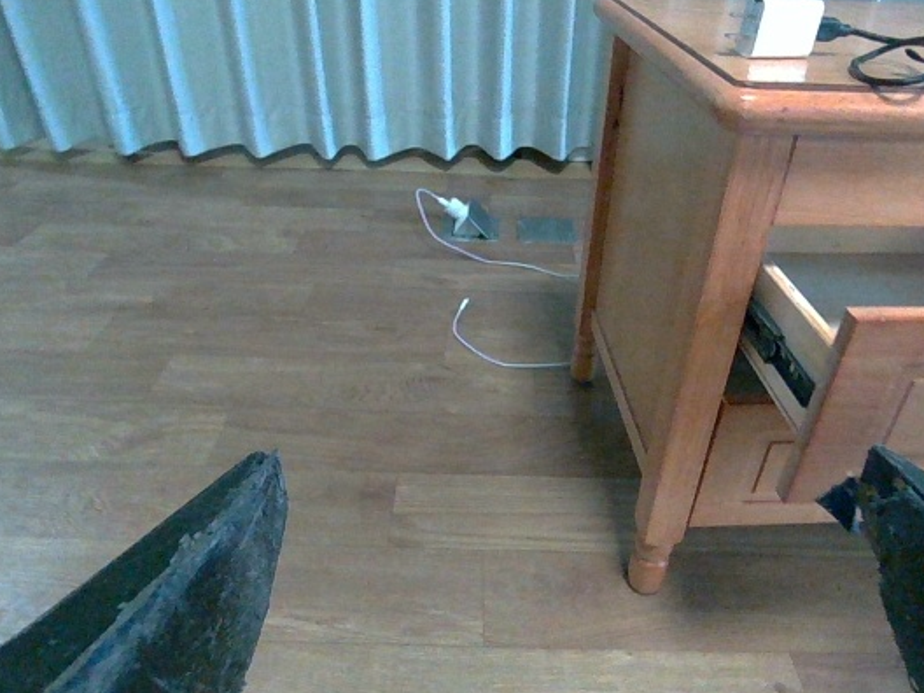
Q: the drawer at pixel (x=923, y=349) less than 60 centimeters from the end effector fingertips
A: yes
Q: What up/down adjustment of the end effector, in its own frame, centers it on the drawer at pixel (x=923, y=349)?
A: down 12.7 centimeters
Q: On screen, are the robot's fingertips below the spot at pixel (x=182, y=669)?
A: no
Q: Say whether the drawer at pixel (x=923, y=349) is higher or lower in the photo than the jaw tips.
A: higher
